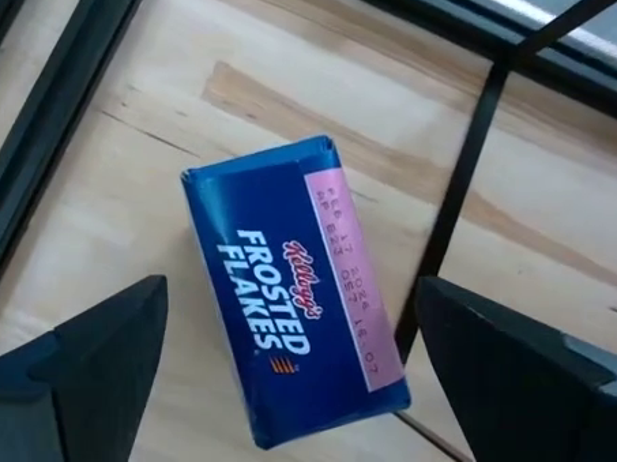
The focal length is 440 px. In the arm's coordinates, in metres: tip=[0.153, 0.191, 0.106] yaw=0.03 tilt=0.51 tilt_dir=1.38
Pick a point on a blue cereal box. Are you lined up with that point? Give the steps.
Blue cereal box: at (316, 359)
Spot straight below the gripper: (298, 297)
Gap right in the picture ≈ 0.003 m
Gap up in the picture ≈ -0.014 m
Picture right, in the arm's axes = (cos(yaw), sin(yaw)) = (cos(0.03), sin(0.03)) = (1.000, 0.030)
Picture up, in the arm's axes = (-sin(yaw), cos(yaw)) = (-0.030, 1.000)
Move = gap right × picture right + gap up × picture up = 0.003 × (1.000, 0.030) + (-0.014) × (-0.030, 1.000) = (0.003, -0.014) m
New position = tip + move = (0.153, 0.191) + (0.003, -0.014) = (0.156, 0.177) m
Distance to move = √(0.003² + (-0.014)²) = 0.014 m
Lined up (within 0.02 m)? 0.014 < 0.02, so yes
